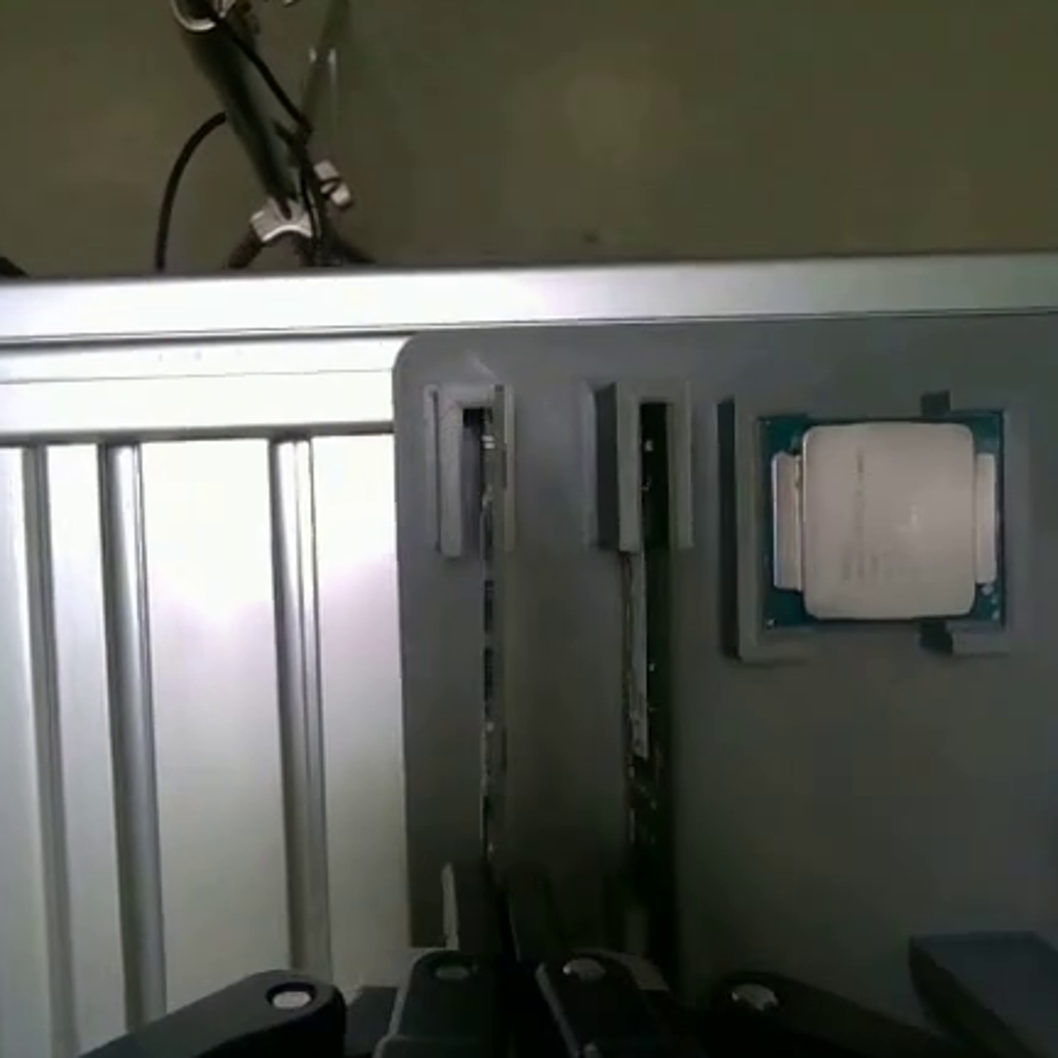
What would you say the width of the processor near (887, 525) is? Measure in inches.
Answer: 2
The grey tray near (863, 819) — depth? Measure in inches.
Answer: 9
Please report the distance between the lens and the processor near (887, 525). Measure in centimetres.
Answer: 20
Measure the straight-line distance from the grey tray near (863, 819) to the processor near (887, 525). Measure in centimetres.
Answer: 7
